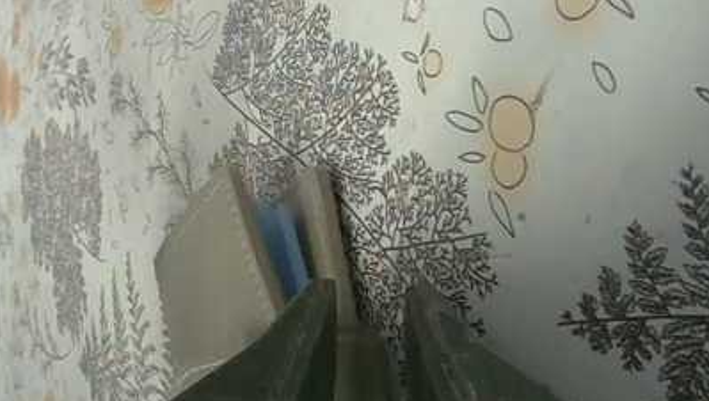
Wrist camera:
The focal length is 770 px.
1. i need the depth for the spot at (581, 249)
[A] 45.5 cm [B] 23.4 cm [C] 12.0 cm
[C]
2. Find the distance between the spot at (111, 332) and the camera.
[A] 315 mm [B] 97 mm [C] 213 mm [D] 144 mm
[A]
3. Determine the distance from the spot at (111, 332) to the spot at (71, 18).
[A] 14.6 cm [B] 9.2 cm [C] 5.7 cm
[A]
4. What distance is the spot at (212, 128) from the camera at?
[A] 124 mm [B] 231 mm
[B]
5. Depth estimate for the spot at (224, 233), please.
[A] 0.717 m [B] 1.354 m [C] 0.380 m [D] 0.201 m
[D]
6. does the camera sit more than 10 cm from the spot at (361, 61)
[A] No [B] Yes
[B]
